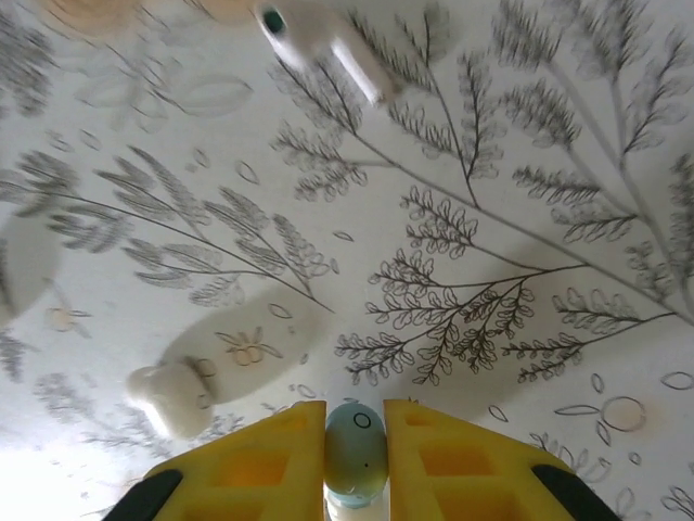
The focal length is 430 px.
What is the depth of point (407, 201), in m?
0.10
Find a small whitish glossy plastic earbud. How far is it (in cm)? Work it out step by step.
Pixel: (169, 393)
Edges: (145, 368), (202, 430)
Size in pixels = √((202 - 145)² + (430 - 368)²) = 84 px
Actual size ≈ 2.4 cm
Distance from the camera = focal length · actual size / size in pixels = 430 · 2.4 / 84 = 12.3 cm
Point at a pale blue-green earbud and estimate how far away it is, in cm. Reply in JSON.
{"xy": [355, 431], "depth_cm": 8.9}
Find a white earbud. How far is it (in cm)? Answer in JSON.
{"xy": [301, 29], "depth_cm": 8.4}
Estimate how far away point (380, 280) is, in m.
0.10
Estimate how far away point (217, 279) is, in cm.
11.6
